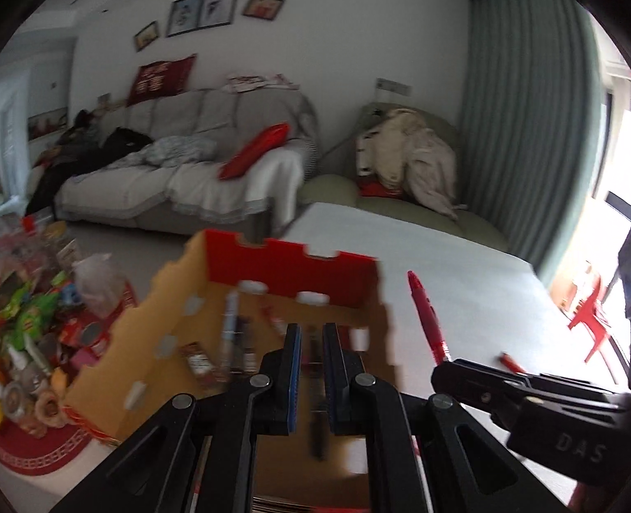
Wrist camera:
In the comparison between the surface at x=236, y=338 and the surface at x=300, y=430, the closer to the camera is the surface at x=300, y=430.
The camera depth at the surface at x=227, y=218 is 1.091 m.
The surface at x=490, y=179 has a depth from the camera of 1.120 m.
The surface at x=517, y=365 has a depth from the camera of 0.276 m.
Relative to the camera, the surface at x=337, y=387 sits at a depth of 0.076 m.
Along the camera's viewing axis, the surface at x=415, y=206 is 1.142 m out.
